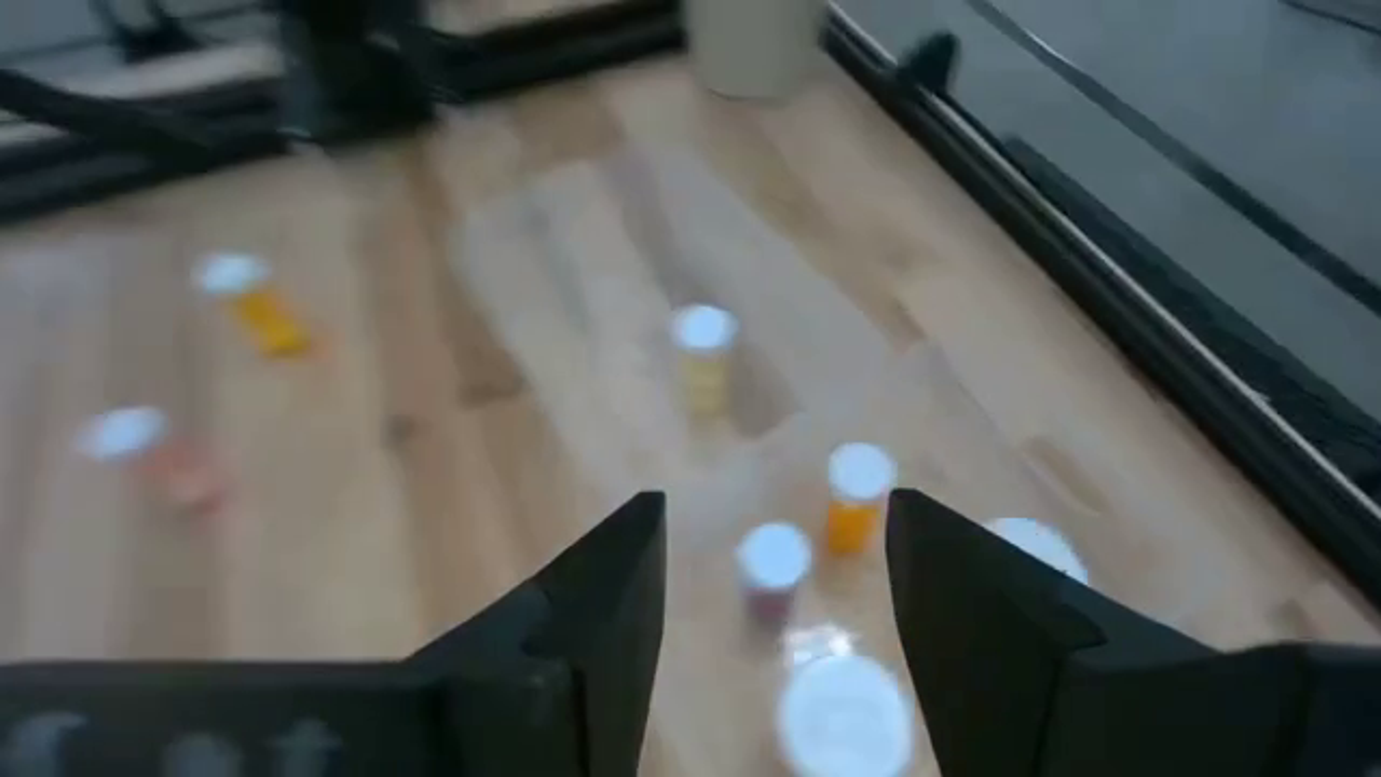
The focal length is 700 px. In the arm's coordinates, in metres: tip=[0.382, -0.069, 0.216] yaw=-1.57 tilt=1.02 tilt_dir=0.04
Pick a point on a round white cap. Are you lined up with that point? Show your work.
Round white cap: at (773, 549)
Spot straight below the gripper: (750, 771)
Gap right in the image ≈ 0.012 m
Gap up in the image ≈ 0.069 m
Image right, in the arm's axes = (cos(yaw), sin(yaw)) = (cos(-1.57), sin(-1.57)) = (0.001, -1.000)
Image up, in the arm's axes = (-sin(yaw), cos(yaw)) = (1.000, 0.001)
Move = gap right × image right + gap up × image up = 0.012 × (0.001, -1.000) + 0.069 × (1.000, 0.001) = (0.069, -0.012) m
Target = tip + move = (0.382, -0.069) + (0.069, -0.012) = (0.451, -0.081) m
Distance to move = √(0.069² + (-0.012)²) = 0.070 m
Lined up (within 0.02 m)? 0.070 ≥ 0.02, so no
